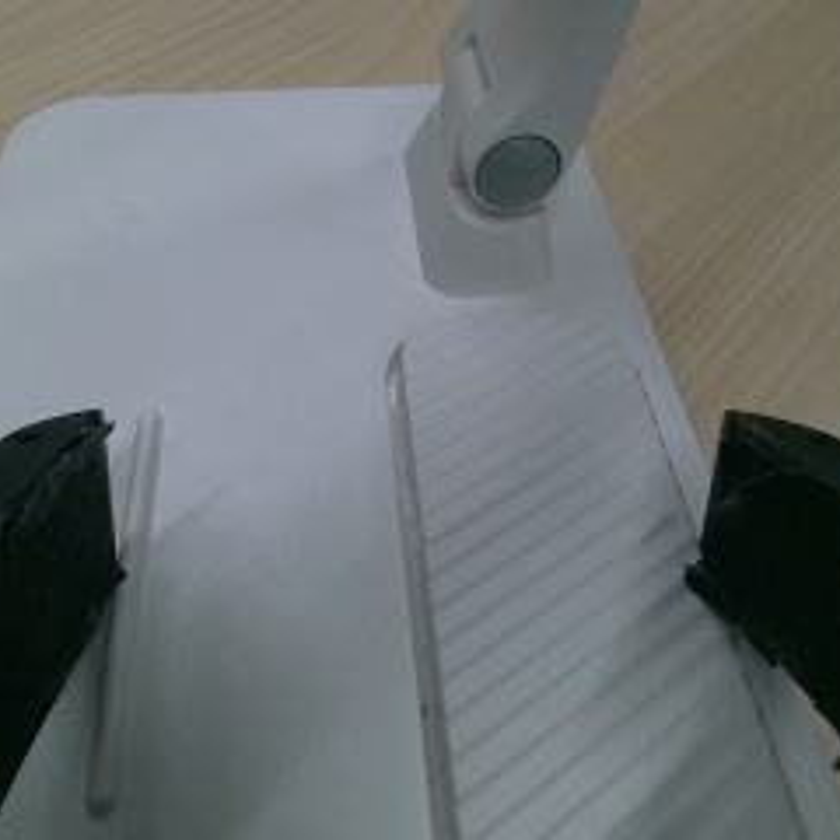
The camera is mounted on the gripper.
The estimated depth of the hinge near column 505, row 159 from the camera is 13 centimetres.
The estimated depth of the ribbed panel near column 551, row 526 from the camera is 12 centimetres.
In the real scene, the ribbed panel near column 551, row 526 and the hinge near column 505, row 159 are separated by 6 centimetres, point to point.
